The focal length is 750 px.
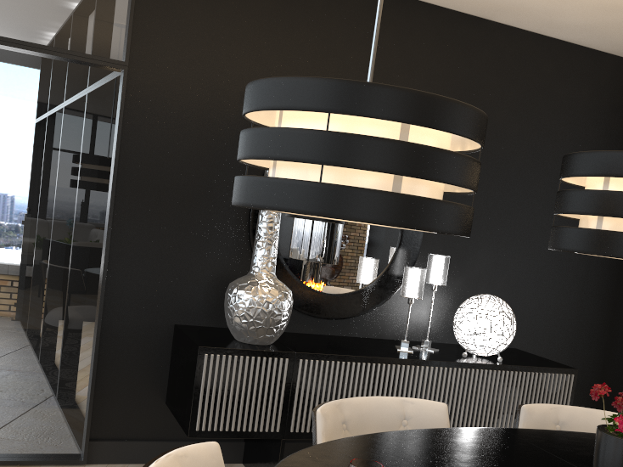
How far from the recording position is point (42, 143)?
371 cm

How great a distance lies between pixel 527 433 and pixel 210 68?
246 cm

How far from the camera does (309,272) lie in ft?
13.9

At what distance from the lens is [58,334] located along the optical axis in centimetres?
378

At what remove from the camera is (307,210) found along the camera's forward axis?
1.45 m

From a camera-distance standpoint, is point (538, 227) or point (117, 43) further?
point (538, 227)

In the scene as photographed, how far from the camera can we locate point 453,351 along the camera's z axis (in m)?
4.30

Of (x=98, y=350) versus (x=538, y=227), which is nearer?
(x=98, y=350)

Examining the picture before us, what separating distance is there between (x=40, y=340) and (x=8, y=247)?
48 centimetres

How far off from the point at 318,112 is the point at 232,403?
7.50 feet

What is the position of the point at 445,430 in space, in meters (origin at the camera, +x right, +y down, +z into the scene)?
(0.45, 0.66, 2.48)

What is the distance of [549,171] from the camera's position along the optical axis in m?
4.81

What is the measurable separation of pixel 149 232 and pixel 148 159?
37cm

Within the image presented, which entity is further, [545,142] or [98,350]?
[545,142]

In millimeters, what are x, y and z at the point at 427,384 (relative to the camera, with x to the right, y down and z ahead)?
(613, 795, 3896)

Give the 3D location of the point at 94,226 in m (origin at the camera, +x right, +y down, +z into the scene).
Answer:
(-1.09, -0.03, 3.82)

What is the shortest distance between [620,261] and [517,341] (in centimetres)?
96

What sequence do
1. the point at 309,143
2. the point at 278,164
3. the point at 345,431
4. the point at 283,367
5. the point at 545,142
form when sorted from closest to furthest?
the point at 309,143
the point at 278,164
the point at 345,431
the point at 283,367
the point at 545,142

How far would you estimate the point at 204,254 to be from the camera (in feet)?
13.2

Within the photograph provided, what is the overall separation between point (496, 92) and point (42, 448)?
329cm

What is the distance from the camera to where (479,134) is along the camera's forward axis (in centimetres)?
156

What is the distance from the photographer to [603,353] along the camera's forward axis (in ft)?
16.7

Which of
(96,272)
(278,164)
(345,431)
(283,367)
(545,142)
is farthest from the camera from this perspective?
(545,142)
